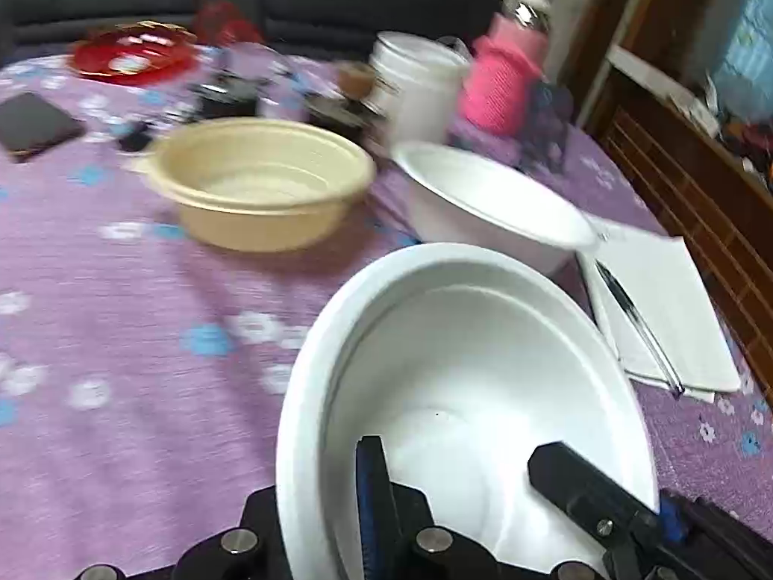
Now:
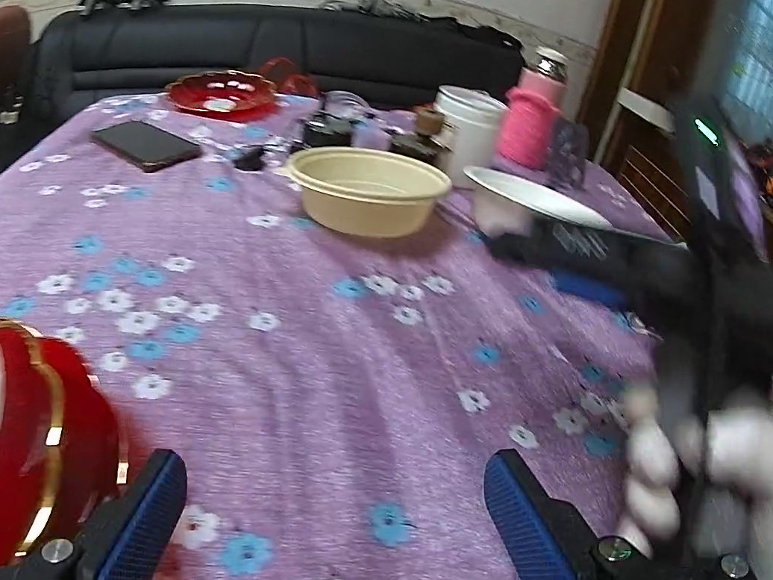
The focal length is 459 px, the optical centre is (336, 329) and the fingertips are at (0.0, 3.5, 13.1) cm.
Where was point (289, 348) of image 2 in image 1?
[112, 438]
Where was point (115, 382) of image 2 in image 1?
out of view
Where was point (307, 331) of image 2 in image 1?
[139, 411]
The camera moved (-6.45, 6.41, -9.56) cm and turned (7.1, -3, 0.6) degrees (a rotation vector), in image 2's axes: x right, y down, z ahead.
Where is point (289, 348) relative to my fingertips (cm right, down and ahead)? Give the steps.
Same point in image 1: (112, 438)
Lens distortion: too large to triangulate
Estimated depth ≈ 28.4 cm
Right of the camera = (x − centre x) × depth / focal length = (289 − 336) × 28.4 / 459 = -2.9 cm
Down from the camera = (y − centre y) × depth / focal length = (348 − 329) × 28.4 / 459 = 1.2 cm
Offset = (right, down, depth) − fingertips = (-2.9, 1.2, 28.4) − (0.0, 3.5, 13.1) = (-2.9, -2.3, 15.3) cm
If I closed now, would that point be between the fingertips? no
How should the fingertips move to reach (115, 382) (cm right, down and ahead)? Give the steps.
Same point in image 1: out of view, so can't triangulate
Estimated depth ≈ 24.3 cm
Right of the camera ≈ -12.8 cm
Down from the camera ≈ 3.1 cm
Offset = (right, down, depth) − fingertips = (-12.8, 3.1, 24.3) − (0.0, 3.5, 13.1) = (-12.8, -0.4, 11.2) cm
If I closed now, would that point be between the fingertips? no
